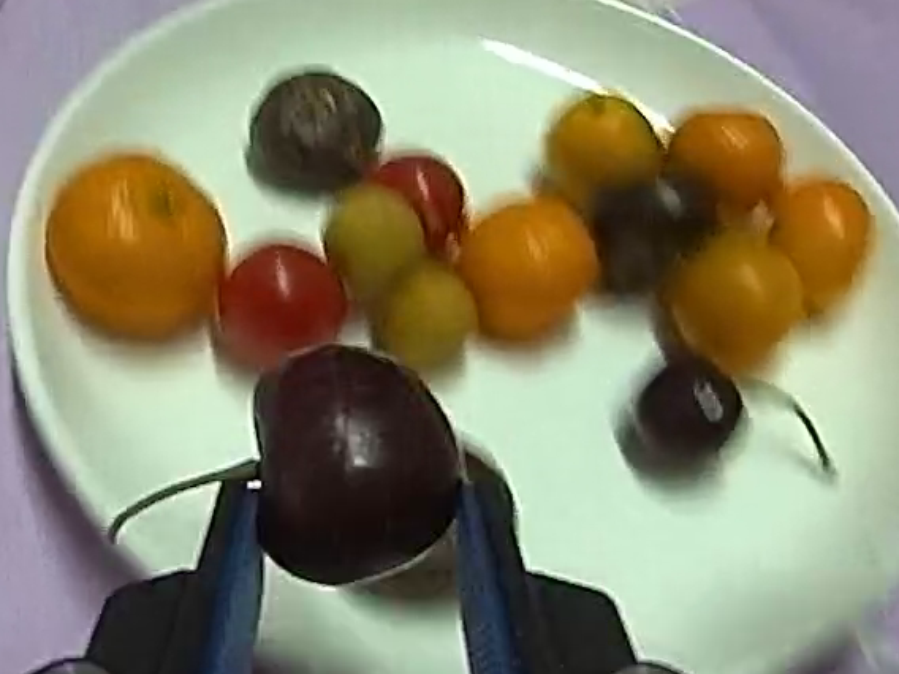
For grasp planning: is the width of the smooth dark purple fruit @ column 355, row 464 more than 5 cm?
No.
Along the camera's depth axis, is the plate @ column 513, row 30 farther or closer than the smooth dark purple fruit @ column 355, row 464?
Farther.
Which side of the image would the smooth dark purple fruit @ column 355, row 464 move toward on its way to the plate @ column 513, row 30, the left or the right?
Right.
